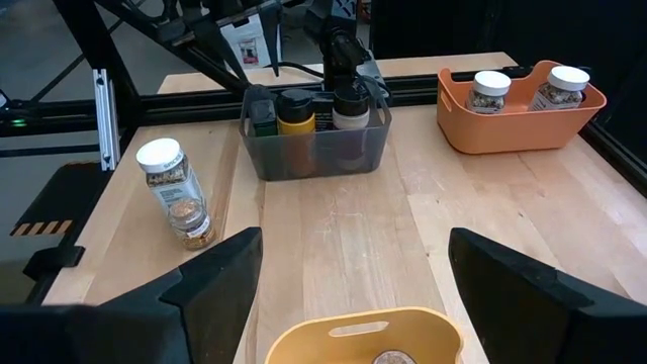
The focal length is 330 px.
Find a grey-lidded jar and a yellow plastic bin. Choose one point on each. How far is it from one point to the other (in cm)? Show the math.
Grey-lidded jar: pixel (490, 86), depth ≈ 42.2 cm
Yellow plastic bin: pixel (421, 334), depth ≈ 25.7 cm
Difference across the image ≈ 28.1 cm
Depth difference = 42.2 - 25.7 = 16.5 cm
Straight-line distance = sqrt(difference across the image^2 + depth difference^2) = sqrt(28.1^2 + 16.5^2) = 32.6 cm
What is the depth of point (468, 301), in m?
0.094
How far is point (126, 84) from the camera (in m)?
0.521
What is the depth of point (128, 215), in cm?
42.6
